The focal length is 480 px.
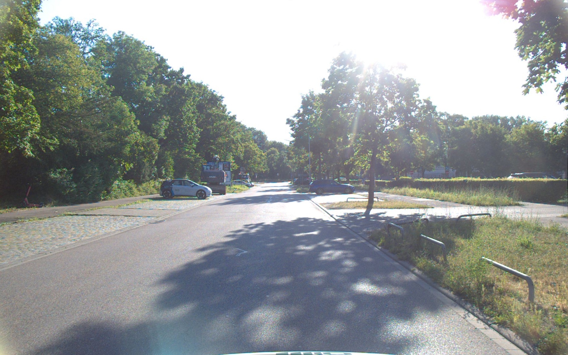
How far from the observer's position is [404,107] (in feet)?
94.1

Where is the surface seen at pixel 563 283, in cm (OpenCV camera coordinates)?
(379, 143, 660)

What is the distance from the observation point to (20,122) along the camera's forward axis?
2188cm

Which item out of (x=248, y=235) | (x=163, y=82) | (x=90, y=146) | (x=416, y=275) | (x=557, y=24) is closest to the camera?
(x=557, y=24)

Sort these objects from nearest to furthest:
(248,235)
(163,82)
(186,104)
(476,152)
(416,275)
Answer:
(416,275)
(248,235)
(163,82)
(186,104)
(476,152)

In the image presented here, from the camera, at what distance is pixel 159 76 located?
57822mm

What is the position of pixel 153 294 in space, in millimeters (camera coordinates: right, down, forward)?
(-1813, 1528, 6388)

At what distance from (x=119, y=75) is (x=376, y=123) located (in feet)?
103

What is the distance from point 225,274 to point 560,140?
2098 inches

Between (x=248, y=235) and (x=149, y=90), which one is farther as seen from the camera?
(x=149, y=90)

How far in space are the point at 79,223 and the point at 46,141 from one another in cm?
874

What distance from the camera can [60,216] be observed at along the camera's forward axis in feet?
68.8

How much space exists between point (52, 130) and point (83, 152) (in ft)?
9.01

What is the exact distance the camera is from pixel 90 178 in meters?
30.7

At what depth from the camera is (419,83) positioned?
26455 mm

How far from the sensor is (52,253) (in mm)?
10971

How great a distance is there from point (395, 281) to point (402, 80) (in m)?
20.7

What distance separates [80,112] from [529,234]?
2624 cm

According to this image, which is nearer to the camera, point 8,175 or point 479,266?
point 479,266

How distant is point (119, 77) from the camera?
48.8m

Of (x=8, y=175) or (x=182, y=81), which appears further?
(x=182, y=81)

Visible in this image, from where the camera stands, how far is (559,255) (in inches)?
352

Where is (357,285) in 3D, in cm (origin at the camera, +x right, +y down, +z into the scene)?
(99, 152, 685)
